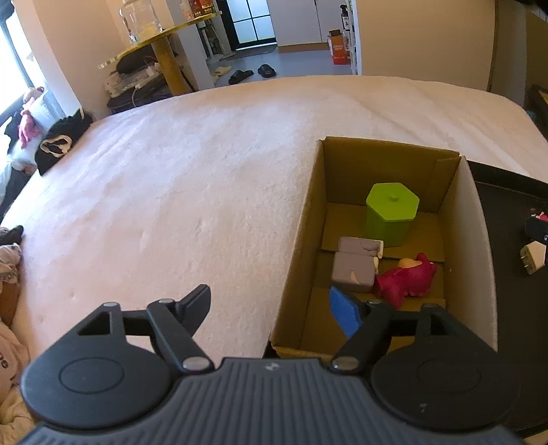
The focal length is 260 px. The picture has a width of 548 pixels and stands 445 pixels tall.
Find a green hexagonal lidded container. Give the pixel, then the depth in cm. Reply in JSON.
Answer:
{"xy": [392, 212], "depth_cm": 21.8}

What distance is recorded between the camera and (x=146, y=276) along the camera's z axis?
0.304 metres

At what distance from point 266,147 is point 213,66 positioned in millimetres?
2610

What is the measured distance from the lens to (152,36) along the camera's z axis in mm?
577

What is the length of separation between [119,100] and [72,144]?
24.12 inches

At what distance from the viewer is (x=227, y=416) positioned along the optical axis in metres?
0.041

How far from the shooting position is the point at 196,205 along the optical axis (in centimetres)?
36.5

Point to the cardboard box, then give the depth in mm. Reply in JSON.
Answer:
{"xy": [298, 246], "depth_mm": 177}

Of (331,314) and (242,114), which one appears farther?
(242,114)

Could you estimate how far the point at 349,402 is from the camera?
0.147ft

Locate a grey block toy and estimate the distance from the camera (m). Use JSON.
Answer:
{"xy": [354, 267], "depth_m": 0.208}

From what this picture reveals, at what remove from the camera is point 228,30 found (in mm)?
2468

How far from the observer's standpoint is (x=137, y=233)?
1.176 ft

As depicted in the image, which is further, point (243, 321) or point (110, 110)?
point (110, 110)

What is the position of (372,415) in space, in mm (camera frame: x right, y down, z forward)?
(22, 40, 40)

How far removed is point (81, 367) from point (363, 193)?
28.5cm

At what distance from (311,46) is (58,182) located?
2543 millimetres

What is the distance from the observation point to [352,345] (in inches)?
2.66

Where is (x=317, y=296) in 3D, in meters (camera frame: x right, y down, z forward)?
(0.045, 0.065, 0.236)

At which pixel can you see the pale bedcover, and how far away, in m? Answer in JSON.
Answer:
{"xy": [178, 178], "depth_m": 0.421}
